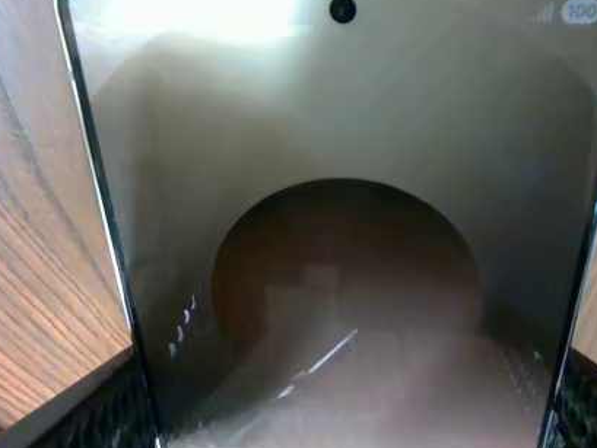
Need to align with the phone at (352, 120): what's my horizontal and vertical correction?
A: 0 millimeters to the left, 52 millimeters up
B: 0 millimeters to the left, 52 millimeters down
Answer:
A
